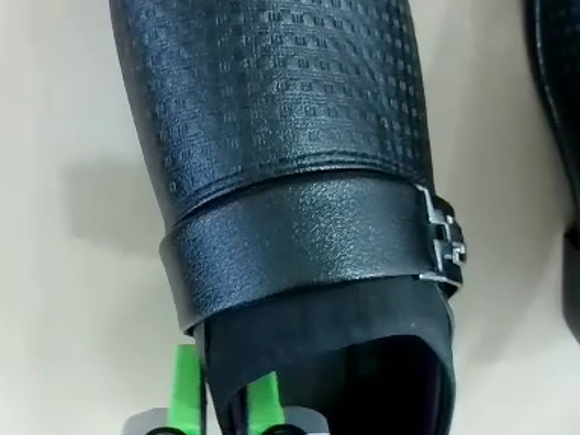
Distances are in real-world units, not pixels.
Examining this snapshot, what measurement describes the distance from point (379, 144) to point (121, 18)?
0.234ft

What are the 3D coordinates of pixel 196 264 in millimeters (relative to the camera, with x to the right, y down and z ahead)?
(-21, 10, 120)

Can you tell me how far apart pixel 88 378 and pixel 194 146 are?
14.5 cm

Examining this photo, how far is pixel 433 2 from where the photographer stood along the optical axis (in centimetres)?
17.7

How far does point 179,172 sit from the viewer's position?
0.124 metres

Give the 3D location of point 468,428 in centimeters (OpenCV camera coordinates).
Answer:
(10.2, 11.6, 28.1)

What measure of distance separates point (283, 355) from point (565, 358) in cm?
23.0

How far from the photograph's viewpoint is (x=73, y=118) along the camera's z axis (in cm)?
17.1

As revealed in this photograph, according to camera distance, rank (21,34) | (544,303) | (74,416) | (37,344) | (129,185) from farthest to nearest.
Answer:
(544,303) → (74,416) → (37,344) → (129,185) → (21,34)

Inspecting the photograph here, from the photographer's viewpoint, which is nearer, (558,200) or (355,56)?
(355,56)

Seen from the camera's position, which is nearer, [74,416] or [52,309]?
[52,309]

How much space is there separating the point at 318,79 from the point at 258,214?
33 mm

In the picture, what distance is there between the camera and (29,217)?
18.3 centimetres

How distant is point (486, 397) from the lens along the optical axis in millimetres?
272

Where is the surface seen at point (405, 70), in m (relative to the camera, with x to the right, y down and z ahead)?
(0.030, -0.037, 0.136)

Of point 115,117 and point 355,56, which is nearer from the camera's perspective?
point 355,56

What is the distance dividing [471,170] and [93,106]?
14.3 centimetres

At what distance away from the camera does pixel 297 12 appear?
0.121 m

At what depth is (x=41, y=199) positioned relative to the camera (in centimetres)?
18.1

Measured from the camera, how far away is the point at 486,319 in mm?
245

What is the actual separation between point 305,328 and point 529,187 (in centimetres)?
14.9

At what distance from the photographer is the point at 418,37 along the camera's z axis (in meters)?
0.182

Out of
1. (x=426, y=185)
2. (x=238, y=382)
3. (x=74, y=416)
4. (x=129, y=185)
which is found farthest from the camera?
(x=74, y=416)
